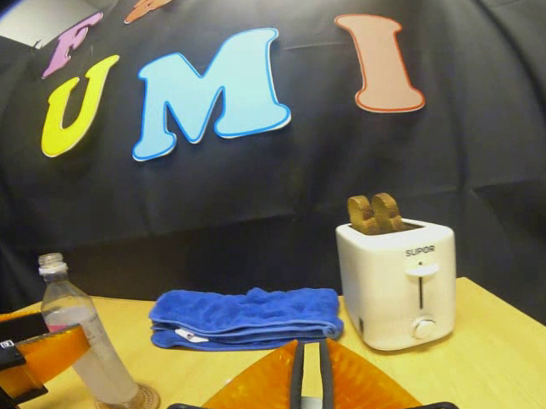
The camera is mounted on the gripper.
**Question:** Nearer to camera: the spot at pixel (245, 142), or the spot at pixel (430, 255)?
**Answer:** The spot at pixel (430, 255) is the nearer one.

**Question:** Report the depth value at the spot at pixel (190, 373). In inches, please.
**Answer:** Looks like 10.4 inches.

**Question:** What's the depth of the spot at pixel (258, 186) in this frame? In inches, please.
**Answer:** I'd estimate 19.8 inches.

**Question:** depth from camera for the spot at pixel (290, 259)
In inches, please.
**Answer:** Roughly 19.8 inches.

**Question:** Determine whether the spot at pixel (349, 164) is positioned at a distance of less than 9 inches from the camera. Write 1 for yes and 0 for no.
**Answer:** 0

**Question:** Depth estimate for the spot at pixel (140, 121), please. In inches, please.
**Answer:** Its depth is about 21.1 inches.

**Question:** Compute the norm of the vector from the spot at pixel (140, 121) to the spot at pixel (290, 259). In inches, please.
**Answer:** Around 18.6 inches.

